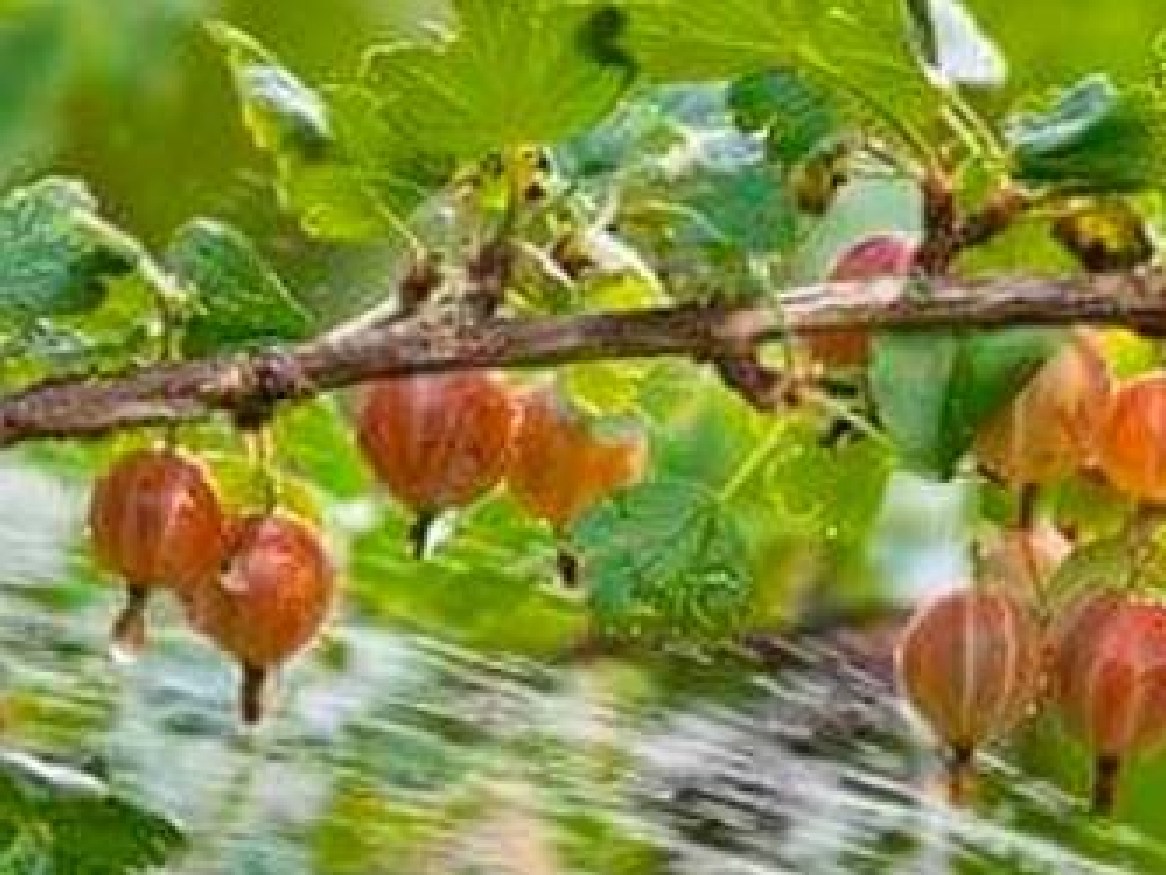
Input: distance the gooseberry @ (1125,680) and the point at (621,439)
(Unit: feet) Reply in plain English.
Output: Close to 0.2 ft.
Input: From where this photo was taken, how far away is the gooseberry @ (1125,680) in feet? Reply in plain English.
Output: Around 4.3 ft.
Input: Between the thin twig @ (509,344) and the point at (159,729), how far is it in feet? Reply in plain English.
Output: My estimate is 0.4 ft.
